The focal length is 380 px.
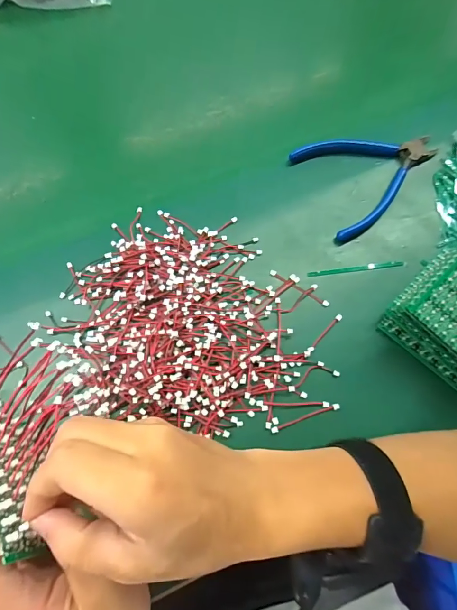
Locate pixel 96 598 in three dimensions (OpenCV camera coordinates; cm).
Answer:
(-6.7, 14.9, 19.0)

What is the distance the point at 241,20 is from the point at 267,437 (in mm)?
1033

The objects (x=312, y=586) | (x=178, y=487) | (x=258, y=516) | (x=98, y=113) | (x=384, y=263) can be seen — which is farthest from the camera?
(x=98, y=113)

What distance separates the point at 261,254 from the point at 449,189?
7.73 inches

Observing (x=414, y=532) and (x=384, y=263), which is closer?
(x=414, y=532)

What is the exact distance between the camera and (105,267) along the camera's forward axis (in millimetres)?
326

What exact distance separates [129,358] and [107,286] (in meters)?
0.068

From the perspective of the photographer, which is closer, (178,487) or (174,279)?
(178,487)

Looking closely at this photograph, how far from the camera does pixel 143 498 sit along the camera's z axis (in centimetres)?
15.5

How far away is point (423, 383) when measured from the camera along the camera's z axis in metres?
0.316

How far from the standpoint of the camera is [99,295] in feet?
1.087

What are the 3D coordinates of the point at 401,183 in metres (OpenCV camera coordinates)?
(0.168, -0.117, 0.363)

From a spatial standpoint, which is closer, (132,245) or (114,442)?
(114,442)

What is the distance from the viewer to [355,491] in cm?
21.0

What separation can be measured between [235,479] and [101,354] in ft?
0.554

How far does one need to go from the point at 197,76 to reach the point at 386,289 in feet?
3.051

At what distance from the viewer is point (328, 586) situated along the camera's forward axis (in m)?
0.217

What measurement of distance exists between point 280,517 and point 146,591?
0.095 meters

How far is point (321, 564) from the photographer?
0.754 feet

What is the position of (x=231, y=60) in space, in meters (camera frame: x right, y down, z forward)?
(0.008, -0.639, 0.978)

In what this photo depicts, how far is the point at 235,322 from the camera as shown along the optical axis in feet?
1.052

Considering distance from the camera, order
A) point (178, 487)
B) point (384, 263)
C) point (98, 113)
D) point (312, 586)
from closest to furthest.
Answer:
point (178, 487) → point (312, 586) → point (384, 263) → point (98, 113)

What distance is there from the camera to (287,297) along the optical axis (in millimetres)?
330
